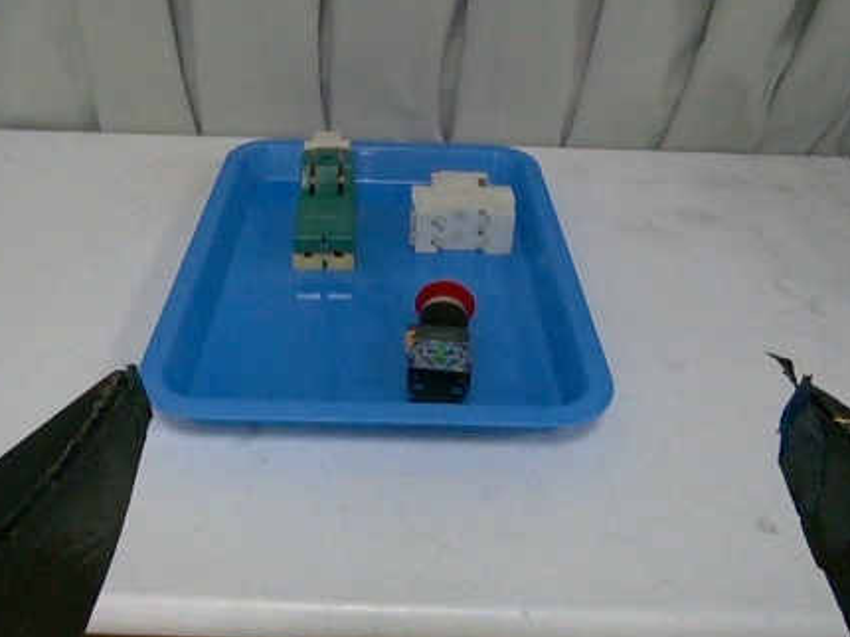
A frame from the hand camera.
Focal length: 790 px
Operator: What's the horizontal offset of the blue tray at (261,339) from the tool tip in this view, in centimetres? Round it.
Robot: 9 centimetres left
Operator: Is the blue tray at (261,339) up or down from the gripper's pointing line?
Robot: down
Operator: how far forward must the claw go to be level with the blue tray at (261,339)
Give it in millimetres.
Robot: 323 millimetres
